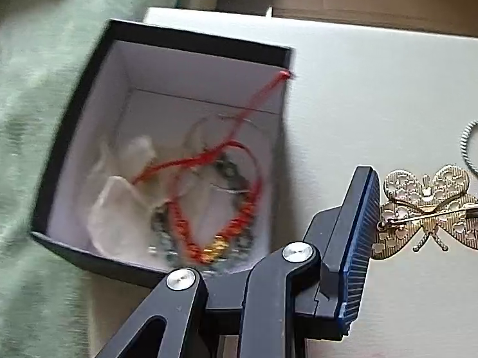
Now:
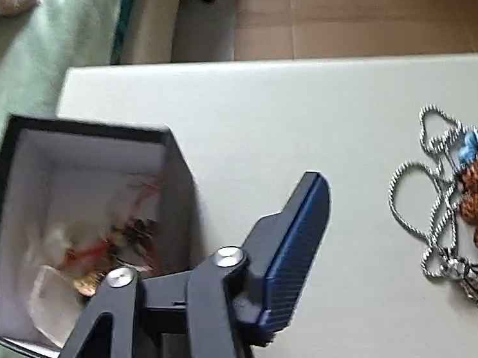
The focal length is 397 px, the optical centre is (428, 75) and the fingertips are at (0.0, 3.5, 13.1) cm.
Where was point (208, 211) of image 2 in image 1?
[291, 143]
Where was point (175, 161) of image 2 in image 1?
[279, 87]
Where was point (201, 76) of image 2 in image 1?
[286, 28]
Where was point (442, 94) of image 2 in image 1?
out of view
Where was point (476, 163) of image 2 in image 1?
out of view
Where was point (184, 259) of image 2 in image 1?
[274, 180]
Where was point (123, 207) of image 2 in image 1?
[217, 124]
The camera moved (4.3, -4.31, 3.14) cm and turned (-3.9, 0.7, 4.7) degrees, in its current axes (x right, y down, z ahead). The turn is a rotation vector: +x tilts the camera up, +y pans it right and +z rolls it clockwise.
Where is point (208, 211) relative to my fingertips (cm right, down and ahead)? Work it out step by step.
Same point in image 1: (291, 143)
Lens distortion: too large to triangulate
Depth by eye ≈ 18.2 cm
Right of the camera ≈ -12.0 cm
Down from the camera ≈ 7.4 cm
Offset = (right, down, depth) − fingertips = (-12.0, 7.4, 18.2) − (0.0, 3.5, 13.1) = (-12.0, 3.9, 5.1) cm
Between the fingers? no
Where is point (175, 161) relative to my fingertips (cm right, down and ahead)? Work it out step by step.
Same point in image 1: (279, 87)
Lens distortion: too large to triangulate
Depth by eye ≈ 15.1 cm
Right of the camera ≈ -11.5 cm
Down from the camera ≈ 3.9 cm
Offset = (right, down, depth) − fingertips = (-11.5, 3.9, 15.1) − (0.0, 3.5, 13.1) = (-11.5, 0.4, 2.0) cm
Between the fingers? no
